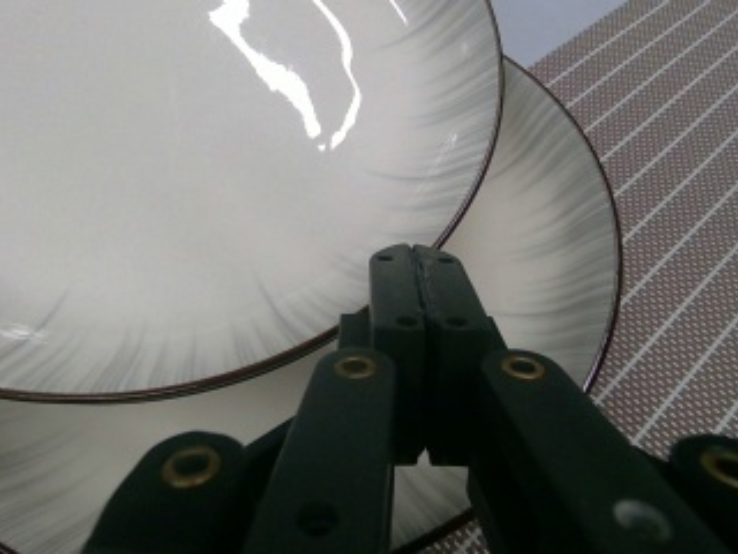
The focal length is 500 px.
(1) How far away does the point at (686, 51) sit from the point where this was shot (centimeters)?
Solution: 20.7 centimeters.
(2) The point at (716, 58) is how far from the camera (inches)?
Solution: 8.1 inches.
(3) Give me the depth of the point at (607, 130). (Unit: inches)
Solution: 7.2 inches.
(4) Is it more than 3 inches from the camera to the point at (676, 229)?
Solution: Yep.
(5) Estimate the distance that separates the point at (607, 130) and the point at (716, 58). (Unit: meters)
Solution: 0.070 meters.
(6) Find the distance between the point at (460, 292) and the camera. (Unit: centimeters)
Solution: 8.9 centimeters.
